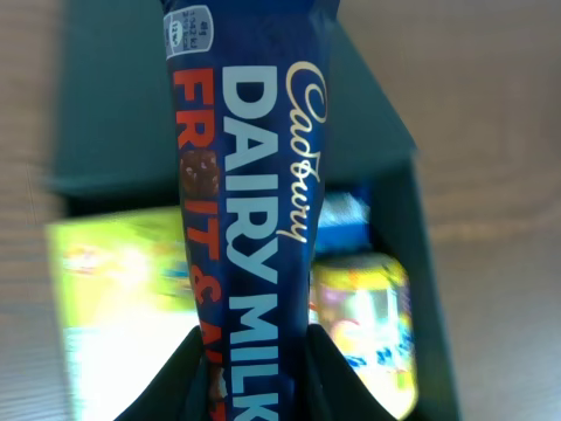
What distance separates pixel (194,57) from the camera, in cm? ~6.6cm
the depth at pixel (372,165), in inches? ~9.1in
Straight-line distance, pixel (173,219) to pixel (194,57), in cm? ~11.8cm
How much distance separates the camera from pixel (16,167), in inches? ~9.3in
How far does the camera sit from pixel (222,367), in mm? ~73mm
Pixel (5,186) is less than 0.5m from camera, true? Yes
